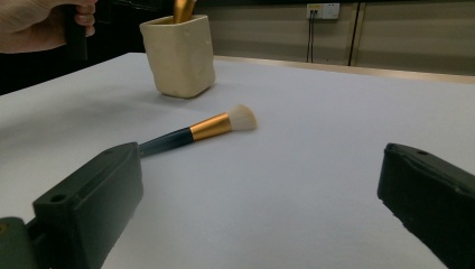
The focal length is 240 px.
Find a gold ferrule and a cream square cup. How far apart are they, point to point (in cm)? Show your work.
Gold ferrule: pixel (215, 126), depth ≈ 27.7 cm
Cream square cup: pixel (177, 43), depth ≈ 32.5 cm
Offset in the image plane ≈ 12.5 cm
Depth offset = 32.5 - 27.7 = 4.8 cm
Straight-line distance = √(offset in the image plane² + depth offset²) = √(12.5² + 4.8²) = 13.4 cm
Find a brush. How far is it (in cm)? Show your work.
Location: (236, 120)
Edges: (145, 142), (254, 114)
Apparent size = √((254 - 145)² + (142 - 114)²) = 113 px
Physical size ≈ 12.4 cm
Distance from the camera = focal length × physical size / apparent size = 240 × 12.4 / 113 = 26.3 cm
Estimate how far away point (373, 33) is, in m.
1.286
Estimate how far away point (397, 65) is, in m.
1.312
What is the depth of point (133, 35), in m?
1.091
